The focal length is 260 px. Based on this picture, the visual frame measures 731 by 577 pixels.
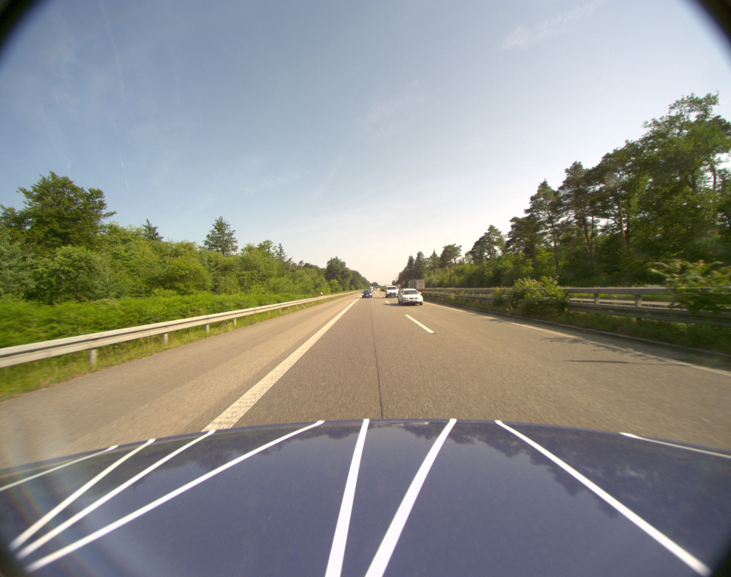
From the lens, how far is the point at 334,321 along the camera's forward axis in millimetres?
13433

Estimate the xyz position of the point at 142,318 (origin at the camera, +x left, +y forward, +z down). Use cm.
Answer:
(693, 793, 84)

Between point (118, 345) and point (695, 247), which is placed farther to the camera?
point (695, 247)

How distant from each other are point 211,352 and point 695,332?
12.1 m

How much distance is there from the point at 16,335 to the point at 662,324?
1491 cm

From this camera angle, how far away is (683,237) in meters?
26.4

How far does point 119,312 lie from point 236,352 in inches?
147

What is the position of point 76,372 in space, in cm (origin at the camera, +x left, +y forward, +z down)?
(592, 523, 164)

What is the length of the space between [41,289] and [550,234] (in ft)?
232

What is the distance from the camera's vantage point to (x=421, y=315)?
14.7 metres

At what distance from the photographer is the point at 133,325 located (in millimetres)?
7581

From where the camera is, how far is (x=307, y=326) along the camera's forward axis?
12.2 m

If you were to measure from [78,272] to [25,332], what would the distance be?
2605 cm

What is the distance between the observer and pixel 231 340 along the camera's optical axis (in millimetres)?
9067

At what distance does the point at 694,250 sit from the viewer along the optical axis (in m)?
24.8

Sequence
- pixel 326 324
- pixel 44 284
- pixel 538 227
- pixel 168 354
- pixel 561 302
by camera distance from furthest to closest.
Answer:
pixel 538 227
pixel 44 284
pixel 326 324
pixel 561 302
pixel 168 354

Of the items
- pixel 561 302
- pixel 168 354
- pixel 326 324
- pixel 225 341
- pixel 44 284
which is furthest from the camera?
pixel 44 284

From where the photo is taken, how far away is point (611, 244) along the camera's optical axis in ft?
143

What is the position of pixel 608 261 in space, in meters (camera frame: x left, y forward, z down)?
(-40.73, 43.24, -5.01)

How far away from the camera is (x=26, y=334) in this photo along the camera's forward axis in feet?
18.5

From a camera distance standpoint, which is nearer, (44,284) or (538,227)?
(44,284)

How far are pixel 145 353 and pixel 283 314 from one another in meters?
10.4

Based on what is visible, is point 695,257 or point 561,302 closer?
point 561,302
